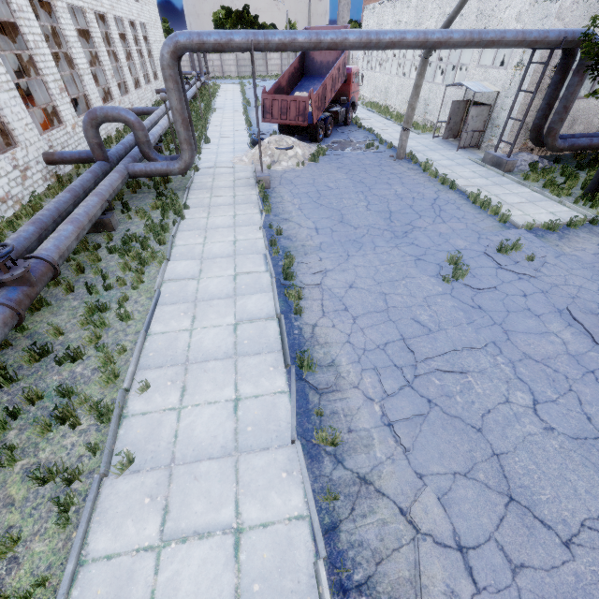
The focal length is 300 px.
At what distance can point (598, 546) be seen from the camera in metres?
3.91

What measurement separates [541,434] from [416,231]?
714 cm

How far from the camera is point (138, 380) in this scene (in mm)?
5898

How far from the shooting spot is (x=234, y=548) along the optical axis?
3918mm

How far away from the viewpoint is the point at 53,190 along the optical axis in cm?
1314

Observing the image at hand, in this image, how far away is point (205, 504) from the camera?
4.28 m

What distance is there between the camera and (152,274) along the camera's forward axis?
28.2 ft

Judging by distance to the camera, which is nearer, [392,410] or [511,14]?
[392,410]

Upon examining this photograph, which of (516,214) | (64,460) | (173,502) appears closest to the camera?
(173,502)

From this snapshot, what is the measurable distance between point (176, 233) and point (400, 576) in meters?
10.5

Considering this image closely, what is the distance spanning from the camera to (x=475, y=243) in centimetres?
979

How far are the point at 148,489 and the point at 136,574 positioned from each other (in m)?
0.96

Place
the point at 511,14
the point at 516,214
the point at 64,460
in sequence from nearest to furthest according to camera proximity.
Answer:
the point at 64,460
the point at 516,214
the point at 511,14

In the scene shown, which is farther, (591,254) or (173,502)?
(591,254)

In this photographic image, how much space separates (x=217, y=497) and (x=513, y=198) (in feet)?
48.5

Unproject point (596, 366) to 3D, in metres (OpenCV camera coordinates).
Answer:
(6.02, 1.36, 6.07)

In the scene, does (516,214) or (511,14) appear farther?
(511,14)

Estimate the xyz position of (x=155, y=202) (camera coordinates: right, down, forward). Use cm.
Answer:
(-568, -383, 1184)

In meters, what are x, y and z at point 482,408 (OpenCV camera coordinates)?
(3.29, 1.96, 5.39)

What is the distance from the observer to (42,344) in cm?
662

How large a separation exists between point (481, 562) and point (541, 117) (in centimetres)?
1914

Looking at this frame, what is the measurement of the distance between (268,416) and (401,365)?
2.85 metres

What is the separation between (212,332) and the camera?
22.5 feet
